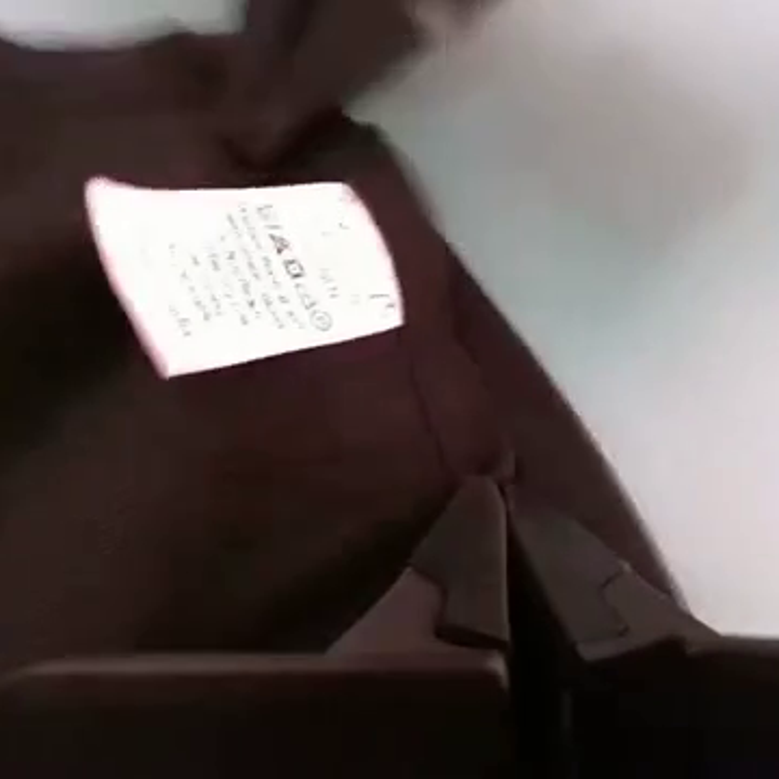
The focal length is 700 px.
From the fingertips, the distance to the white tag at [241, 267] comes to 3.0in.
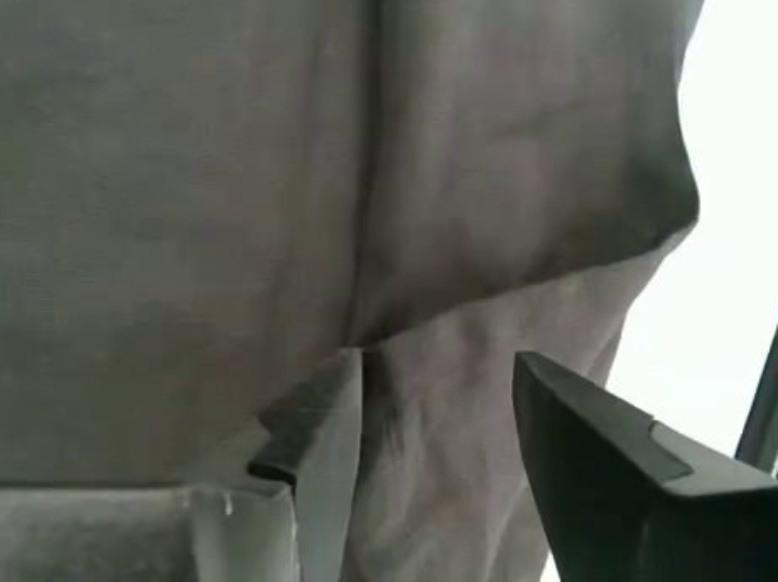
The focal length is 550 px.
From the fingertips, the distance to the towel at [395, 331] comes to 0.6in.
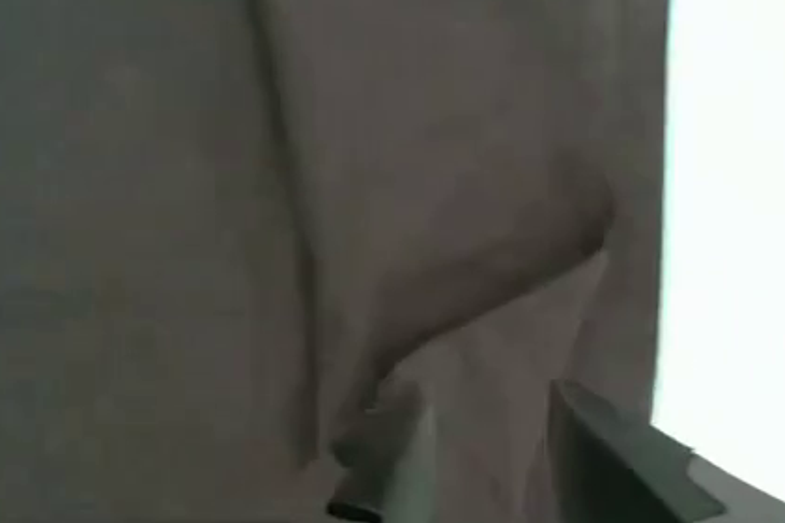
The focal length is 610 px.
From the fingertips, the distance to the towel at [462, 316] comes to 3.6in.
